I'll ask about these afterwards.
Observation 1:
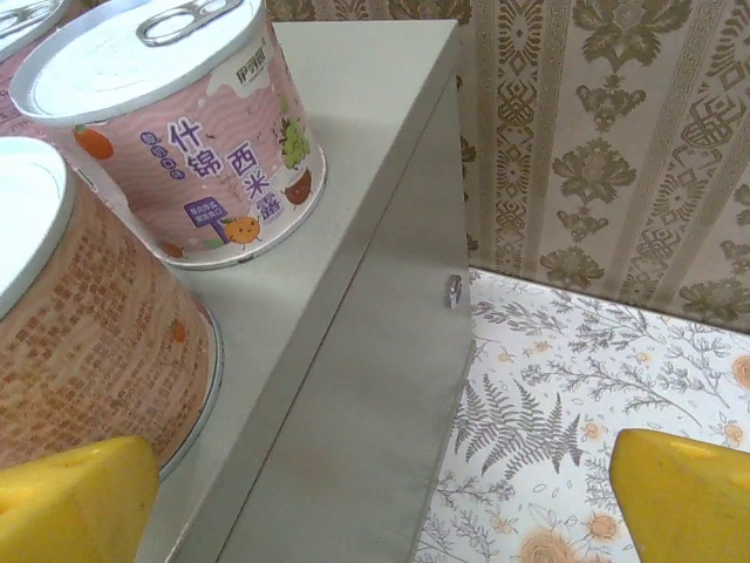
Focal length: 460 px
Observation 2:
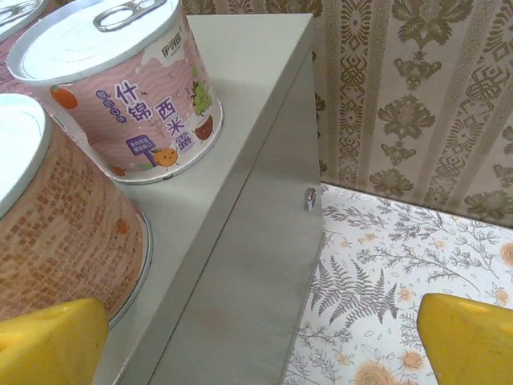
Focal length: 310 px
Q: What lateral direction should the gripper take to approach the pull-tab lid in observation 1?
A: left
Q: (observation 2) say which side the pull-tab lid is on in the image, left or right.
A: left
